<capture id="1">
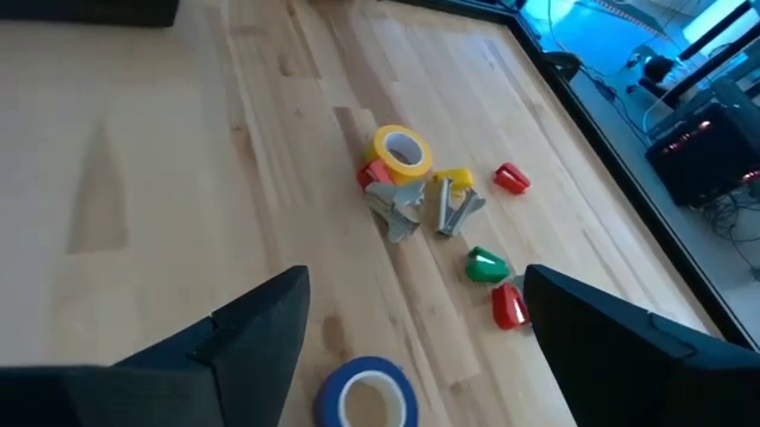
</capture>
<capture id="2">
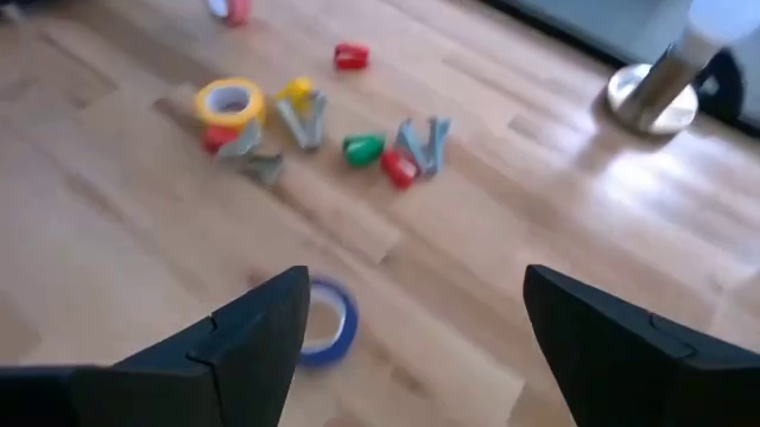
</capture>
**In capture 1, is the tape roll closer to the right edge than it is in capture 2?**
yes

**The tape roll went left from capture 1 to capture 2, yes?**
yes

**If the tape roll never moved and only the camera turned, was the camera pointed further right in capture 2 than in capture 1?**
yes

